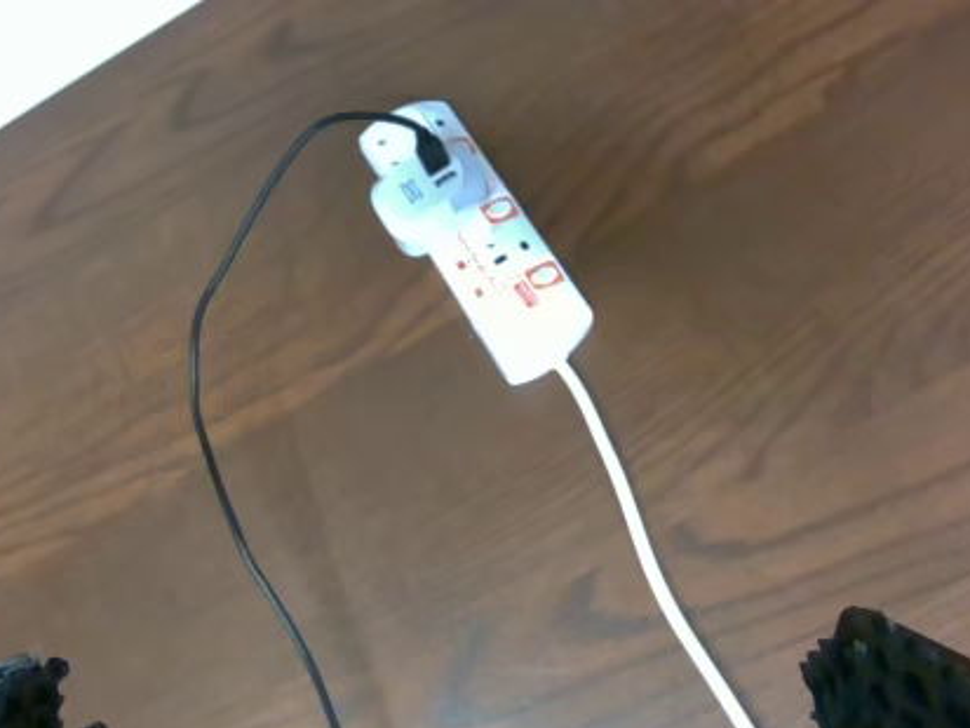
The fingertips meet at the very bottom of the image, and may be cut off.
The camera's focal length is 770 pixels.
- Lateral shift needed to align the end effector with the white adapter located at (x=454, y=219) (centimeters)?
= 2.3 to the right
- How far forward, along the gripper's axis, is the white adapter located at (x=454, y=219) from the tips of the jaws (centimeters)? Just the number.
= 41.2
